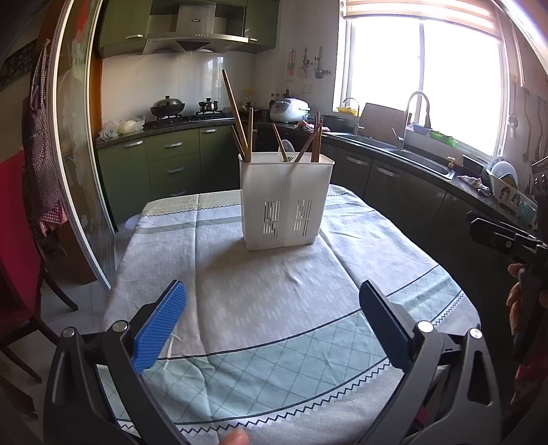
What distance separates the white holder near (287, 202) from the camera, in centimeters?
Answer:
32.6 centimetres
Depth reading at the tabletop near (240, 291), in centimeters?
Answer:
29.0 centimetres
Is point (388, 323) less than 4 centimetres away from where the picture was taken?
Answer:
no
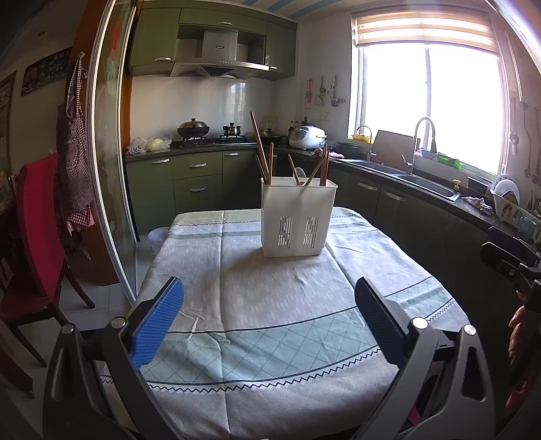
What distance separates the utensil holder near (298, 217) from the camera, in centimeters?
Answer:
39.8 centimetres
Depth reading at point (206, 379), in centimeters?
Answer:
18.9 centimetres
Is point (313, 222) less than 90 centimetres away from where the picture was taken?
Answer:
yes
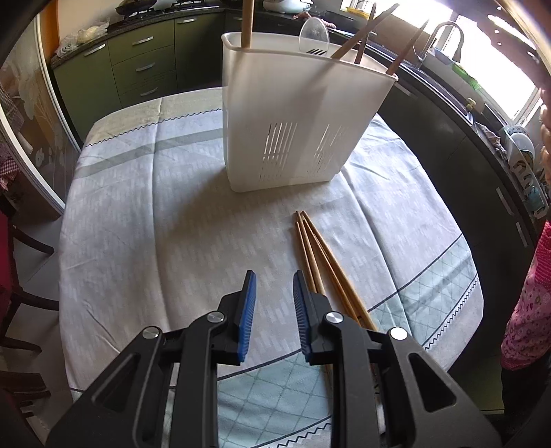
What distance separates point (306, 380) from the camera, in centimeters?
Answer:
15.5 centimetres
Depth reading at point (394, 150), in centimeters?
Answer:
33.7 centimetres
Is the tablecloth near (144, 214) less than 8.5 centimetres away from where the picture was taken?
Answer:
no
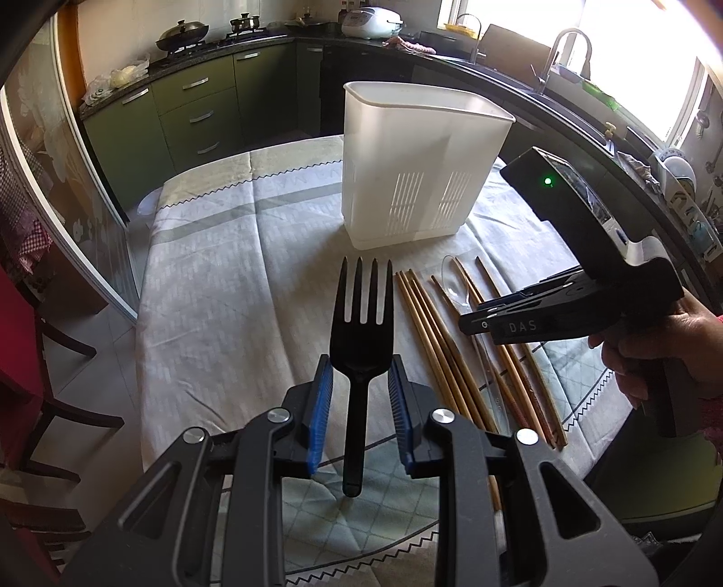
What distance separates the black fork near (360, 334) from the camera, in centimeters?
Answer:
11.8 centimetres
Depth reading at point (523, 337), in centimeters?
Answer:
13.7 centimetres
Is point (127, 221) less than 200 centimetres away from where the picture was taken?
Answer:
yes
